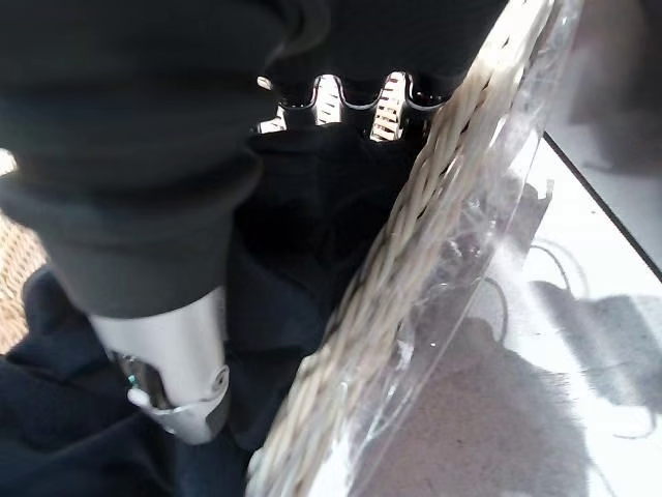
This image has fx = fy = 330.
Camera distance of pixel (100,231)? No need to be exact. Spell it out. Six centimetres
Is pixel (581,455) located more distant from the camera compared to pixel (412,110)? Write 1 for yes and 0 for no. 1
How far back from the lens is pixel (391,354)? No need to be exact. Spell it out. Sixteen centimetres
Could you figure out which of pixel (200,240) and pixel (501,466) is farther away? Pixel (501,466)
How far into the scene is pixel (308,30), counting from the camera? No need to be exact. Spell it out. Seven centimetres
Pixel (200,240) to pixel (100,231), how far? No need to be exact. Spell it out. Two centimetres
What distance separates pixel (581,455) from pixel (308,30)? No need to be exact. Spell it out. Forty-eight centimetres
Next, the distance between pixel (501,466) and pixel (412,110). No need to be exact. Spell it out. Forty-two centimetres
